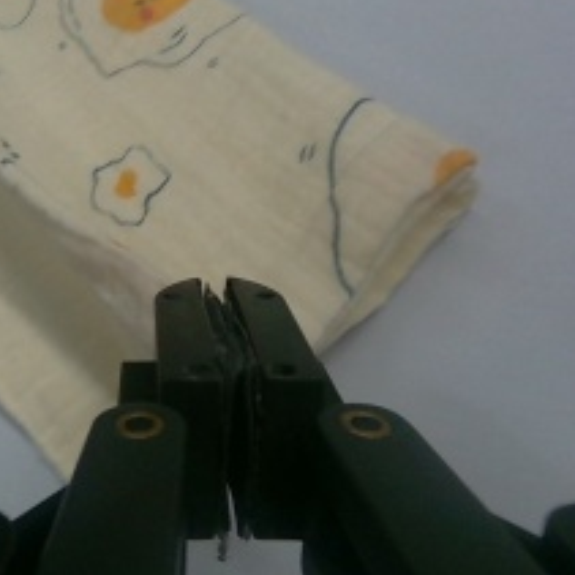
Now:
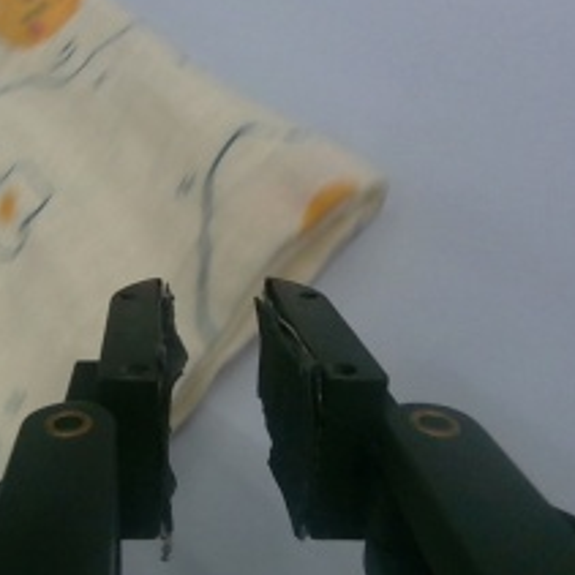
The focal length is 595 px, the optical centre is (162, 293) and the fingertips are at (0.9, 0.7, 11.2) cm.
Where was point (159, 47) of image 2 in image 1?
[269, 34]
